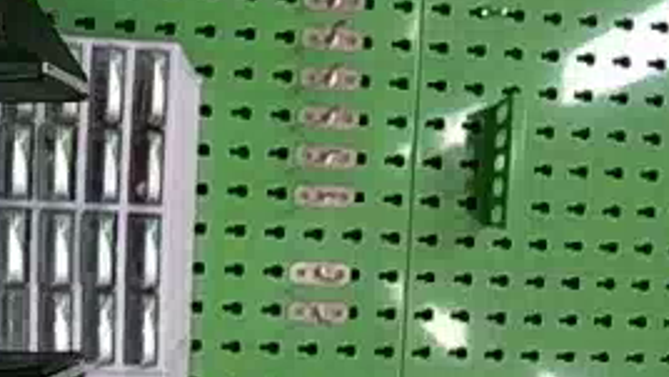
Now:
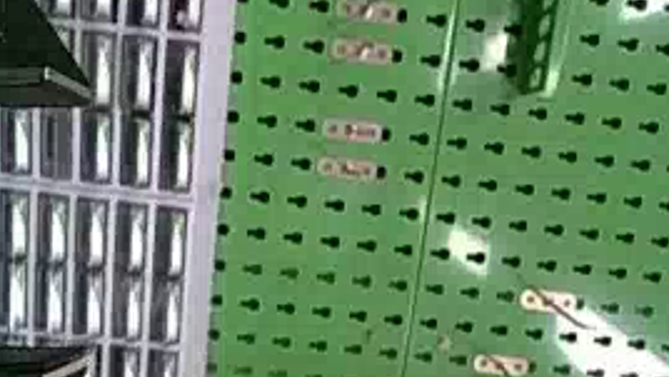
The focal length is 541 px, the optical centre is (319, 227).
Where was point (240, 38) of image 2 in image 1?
[203, 190]
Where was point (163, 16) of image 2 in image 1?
[123, 190]
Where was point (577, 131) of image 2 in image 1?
[542, 256]
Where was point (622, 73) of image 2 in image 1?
[577, 199]
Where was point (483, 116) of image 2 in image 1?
[448, 249]
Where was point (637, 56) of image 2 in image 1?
[589, 181]
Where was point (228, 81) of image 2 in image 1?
[192, 234]
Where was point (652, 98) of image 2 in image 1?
[608, 220]
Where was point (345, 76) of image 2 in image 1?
[310, 220]
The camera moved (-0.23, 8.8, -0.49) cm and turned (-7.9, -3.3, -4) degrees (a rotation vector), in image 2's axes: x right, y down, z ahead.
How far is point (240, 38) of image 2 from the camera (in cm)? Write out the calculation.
Match in image 1: (203, 190)
Lens distortion: small
Corrected for the turn = (203, 190) rotated by (7.9, 3.3, 4) degrees = (239, 108)
Disparity in y = 108 - 38 = 70 px
Pixels from centre = 108 - 227 = -119 px
Depth = (focal length * move down - pixels from centre * move ahead) / disparity = (541 * 8.8 - (-119) * (-0.49)) / 70 = (4760.8 - 58.31) / 70 = 4702.49 / 70 = 67.2 cm
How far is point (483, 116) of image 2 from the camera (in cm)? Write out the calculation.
Match in image 1: (448, 249)
Lens distortion: small
Corrected for the turn = (448, 249) rotated by (7.9, 3.3, 4) degrees = (483, 184)
Disparity in y = 184 - 116 = 68 px
Pixels from centre = 184 - 227 = -43 px
Depth = (focal length * move down - pixels from centre * move ahead) / disparity = (541 * 8.8 - (-43) * (-0.49)) / 68 = (4760.8 - 21.07) / 68 = 4739.73 / 68 = 69.7 cm
